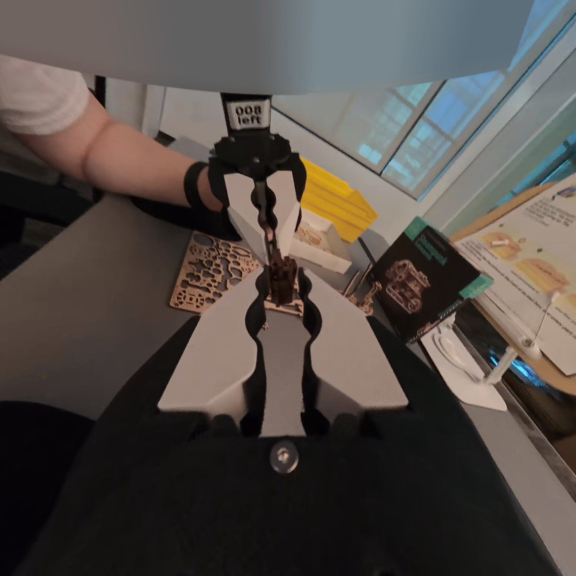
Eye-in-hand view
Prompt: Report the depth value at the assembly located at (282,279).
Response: 13.8 centimeters

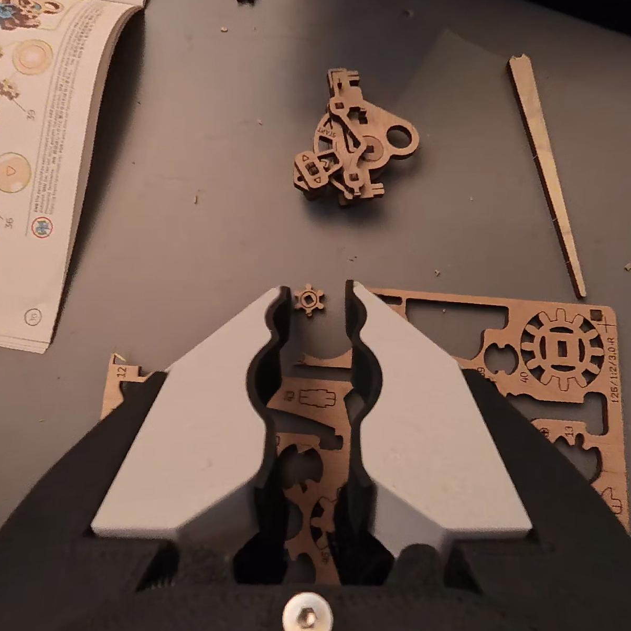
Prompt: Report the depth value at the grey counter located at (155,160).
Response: 17.2 centimeters

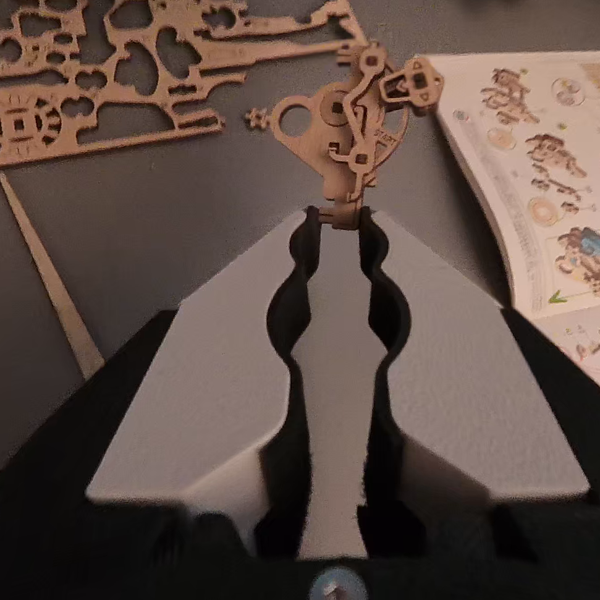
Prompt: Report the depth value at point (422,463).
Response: 6.9 centimeters

